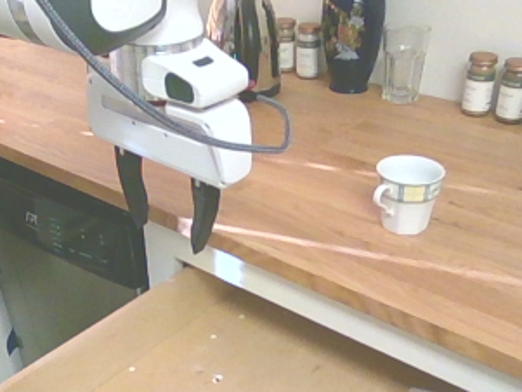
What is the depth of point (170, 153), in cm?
65.4
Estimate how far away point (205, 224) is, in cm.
69.2
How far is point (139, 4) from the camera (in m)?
0.519
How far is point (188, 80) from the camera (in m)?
0.578
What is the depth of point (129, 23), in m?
0.518
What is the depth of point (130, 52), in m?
0.591
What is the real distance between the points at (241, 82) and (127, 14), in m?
0.128
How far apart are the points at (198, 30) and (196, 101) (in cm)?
7.2
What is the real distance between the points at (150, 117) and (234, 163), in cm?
10.5
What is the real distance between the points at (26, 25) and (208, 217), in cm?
25.8
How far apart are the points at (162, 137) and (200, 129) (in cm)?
5.3
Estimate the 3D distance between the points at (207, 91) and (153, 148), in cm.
11.5
